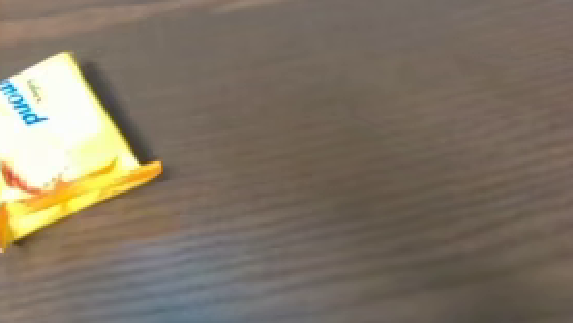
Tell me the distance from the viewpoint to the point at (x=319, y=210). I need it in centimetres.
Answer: Approximately 23.9 centimetres
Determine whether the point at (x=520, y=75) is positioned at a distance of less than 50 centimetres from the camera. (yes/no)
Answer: Yes
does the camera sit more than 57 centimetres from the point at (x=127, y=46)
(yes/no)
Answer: No
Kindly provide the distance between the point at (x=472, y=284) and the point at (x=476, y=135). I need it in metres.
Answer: Approximately 0.063 metres
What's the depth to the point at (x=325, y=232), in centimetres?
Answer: Approximately 23.3 centimetres
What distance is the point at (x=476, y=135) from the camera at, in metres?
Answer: Approximately 0.262 metres
